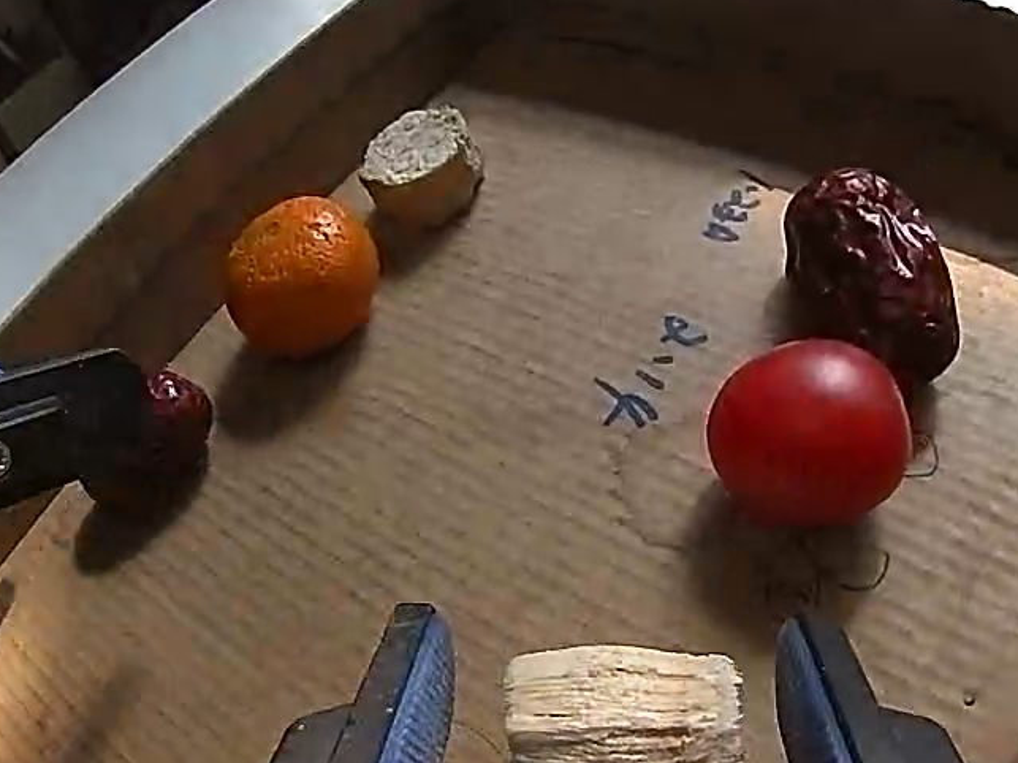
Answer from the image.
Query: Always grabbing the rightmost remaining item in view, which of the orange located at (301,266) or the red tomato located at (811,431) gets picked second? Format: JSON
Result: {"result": "the orange"}
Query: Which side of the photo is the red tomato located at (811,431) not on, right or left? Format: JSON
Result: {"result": "left"}
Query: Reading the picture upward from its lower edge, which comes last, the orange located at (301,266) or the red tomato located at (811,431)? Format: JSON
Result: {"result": "the orange"}
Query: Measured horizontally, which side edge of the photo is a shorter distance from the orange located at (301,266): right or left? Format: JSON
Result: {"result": "left"}
